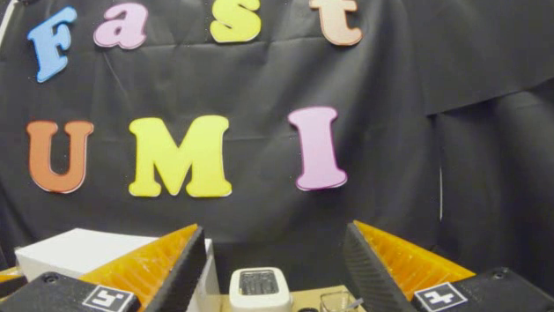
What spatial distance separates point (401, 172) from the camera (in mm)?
885

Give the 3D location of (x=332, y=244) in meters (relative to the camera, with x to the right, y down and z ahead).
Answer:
(0.183, 0.336, 0.882)

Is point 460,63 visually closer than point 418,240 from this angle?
Yes

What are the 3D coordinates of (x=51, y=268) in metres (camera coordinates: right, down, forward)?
(-0.436, 0.281, 0.382)

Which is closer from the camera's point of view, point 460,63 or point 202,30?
point 460,63

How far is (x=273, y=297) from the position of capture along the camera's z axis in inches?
20.85

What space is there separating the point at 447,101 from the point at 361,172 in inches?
15.44

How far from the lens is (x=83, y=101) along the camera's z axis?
827mm

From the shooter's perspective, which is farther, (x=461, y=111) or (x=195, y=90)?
(x=195, y=90)

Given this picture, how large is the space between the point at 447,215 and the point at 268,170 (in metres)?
0.64

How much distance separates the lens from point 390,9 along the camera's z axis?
934 millimetres

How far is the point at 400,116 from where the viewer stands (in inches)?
35.34

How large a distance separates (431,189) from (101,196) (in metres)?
1.12

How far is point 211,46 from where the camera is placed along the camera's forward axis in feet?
3.01

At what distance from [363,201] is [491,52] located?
2.176 feet

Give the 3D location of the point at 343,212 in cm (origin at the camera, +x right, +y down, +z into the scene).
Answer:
(21.8, 21.5, 89.1)

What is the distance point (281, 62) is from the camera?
92.0 centimetres

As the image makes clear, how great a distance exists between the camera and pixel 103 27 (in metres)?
0.84

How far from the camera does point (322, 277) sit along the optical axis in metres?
0.87

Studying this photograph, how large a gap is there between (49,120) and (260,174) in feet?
2.64

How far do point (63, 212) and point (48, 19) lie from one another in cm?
89.0
